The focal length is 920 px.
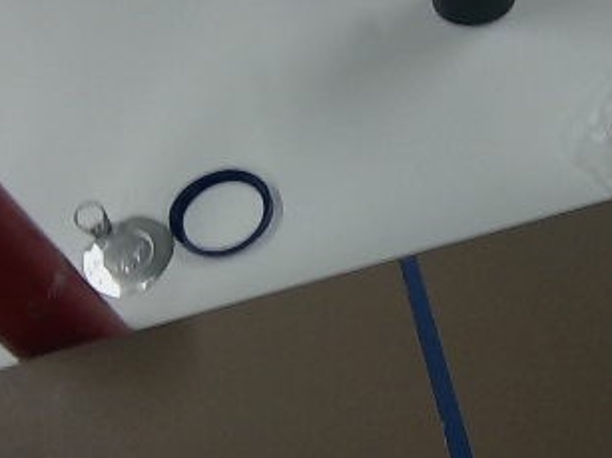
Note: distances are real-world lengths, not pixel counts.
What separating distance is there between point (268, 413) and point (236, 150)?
0.789 ft

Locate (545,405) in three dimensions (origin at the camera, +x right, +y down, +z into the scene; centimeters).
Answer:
(11.1, 8.2, 42.8)

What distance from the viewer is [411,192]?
1.922 ft

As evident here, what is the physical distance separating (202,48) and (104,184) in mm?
137

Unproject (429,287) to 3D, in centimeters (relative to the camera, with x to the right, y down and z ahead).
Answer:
(6.4, 3.0, 47.5)

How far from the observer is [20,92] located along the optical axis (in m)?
0.75

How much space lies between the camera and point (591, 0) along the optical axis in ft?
2.12

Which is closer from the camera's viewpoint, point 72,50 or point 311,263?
point 311,263

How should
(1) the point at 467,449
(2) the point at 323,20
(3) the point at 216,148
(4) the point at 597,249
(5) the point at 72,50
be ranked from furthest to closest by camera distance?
(5) the point at 72,50 → (2) the point at 323,20 → (3) the point at 216,148 → (4) the point at 597,249 → (1) the point at 467,449

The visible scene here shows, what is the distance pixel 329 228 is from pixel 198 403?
157 millimetres

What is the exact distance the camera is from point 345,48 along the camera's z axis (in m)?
0.68

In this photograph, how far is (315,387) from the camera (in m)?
0.46

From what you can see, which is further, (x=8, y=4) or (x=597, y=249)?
(x=8, y=4)

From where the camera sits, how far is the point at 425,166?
59.7 centimetres

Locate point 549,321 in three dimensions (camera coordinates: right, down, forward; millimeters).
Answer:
(119, 45, 447)

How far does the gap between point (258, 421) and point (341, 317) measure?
0.07 m

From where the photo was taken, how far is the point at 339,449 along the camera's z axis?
0.44 m

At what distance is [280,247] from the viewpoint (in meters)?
0.59

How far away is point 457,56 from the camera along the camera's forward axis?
25.55 inches

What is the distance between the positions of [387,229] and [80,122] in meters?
0.27

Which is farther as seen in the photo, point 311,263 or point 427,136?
point 427,136

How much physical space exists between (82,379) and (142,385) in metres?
0.04

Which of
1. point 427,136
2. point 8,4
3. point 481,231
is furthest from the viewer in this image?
point 8,4
